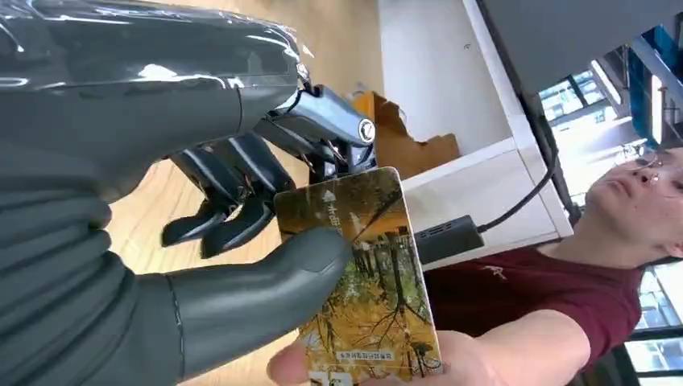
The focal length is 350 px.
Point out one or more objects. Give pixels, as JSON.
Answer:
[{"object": "card", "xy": [366, 277]}]

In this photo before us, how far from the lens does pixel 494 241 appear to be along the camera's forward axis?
1.699 ft
